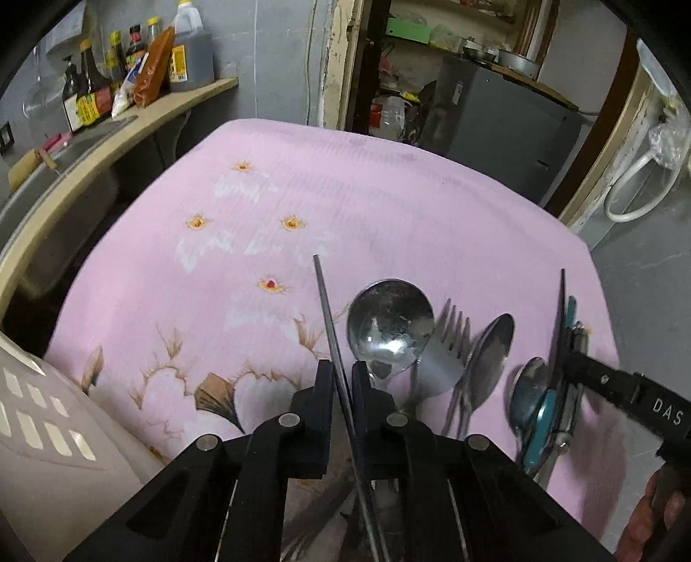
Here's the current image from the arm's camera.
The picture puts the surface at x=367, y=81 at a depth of 0.920 m.
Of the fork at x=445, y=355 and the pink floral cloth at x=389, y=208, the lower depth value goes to the fork.
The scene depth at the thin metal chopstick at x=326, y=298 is 0.141 m.
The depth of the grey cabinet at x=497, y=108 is 0.582 m.
